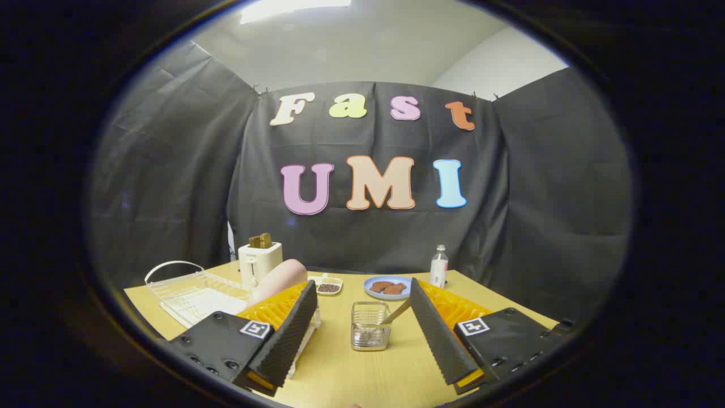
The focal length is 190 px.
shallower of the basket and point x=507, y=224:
The basket.
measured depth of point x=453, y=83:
1300 mm.
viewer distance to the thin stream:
No thin stream in this image.
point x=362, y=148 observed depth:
984 mm.
